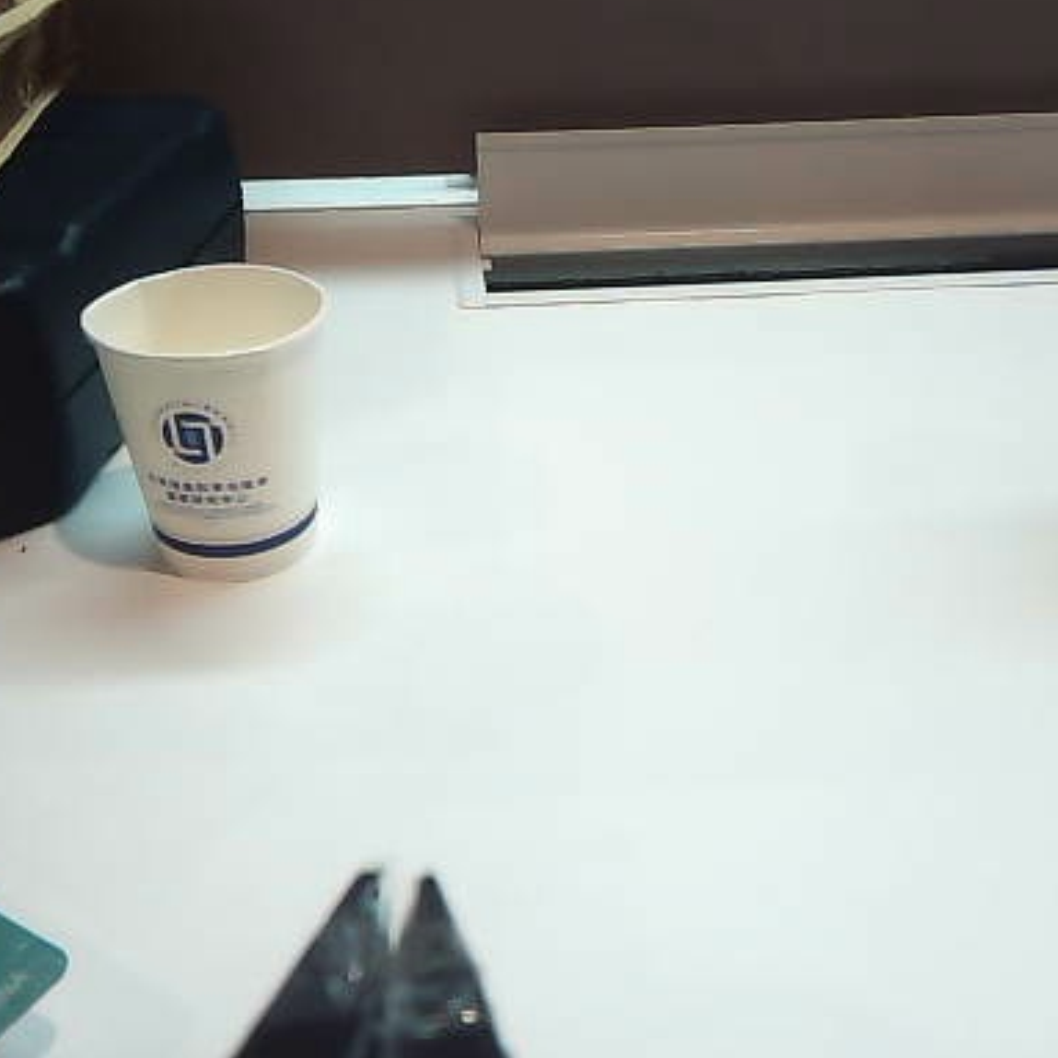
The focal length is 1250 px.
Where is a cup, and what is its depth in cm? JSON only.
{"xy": [255, 316], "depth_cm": 41.7}
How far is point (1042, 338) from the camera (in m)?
0.564
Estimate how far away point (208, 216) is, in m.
0.564
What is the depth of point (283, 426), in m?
0.385
